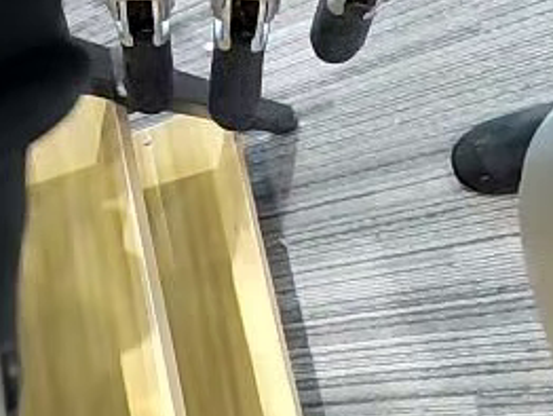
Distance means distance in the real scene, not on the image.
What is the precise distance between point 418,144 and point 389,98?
0.160 ft

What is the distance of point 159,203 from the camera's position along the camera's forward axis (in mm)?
548

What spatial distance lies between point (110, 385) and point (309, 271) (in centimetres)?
27.6

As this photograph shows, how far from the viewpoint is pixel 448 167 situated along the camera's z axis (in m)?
0.567

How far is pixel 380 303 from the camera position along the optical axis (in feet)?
1.962

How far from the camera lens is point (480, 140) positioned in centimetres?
53.8

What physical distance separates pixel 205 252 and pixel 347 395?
0.194 meters

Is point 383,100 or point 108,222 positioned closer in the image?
point 108,222

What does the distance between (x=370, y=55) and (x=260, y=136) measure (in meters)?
0.131

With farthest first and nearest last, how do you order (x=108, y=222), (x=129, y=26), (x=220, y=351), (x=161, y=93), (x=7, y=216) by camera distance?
(x=220, y=351) → (x=108, y=222) → (x=161, y=93) → (x=129, y=26) → (x=7, y=216)

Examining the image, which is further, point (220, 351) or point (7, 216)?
point (220, 351)

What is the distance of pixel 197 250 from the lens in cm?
54.3

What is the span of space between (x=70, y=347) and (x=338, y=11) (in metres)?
0.300

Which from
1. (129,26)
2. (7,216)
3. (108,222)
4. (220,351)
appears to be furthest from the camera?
(220,351)

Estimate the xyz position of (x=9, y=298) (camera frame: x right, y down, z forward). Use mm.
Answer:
(-25, 9, 59)

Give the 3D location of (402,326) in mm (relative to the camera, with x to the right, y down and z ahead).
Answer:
(107, 102, 592)

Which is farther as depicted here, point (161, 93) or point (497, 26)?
point (497, 26)

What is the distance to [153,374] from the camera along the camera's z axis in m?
0.383

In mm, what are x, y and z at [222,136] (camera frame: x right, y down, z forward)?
(-47, -62, 542)

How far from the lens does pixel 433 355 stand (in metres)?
0.584

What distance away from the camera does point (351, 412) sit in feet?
2.016

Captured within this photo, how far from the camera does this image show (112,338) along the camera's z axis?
1.259 ft
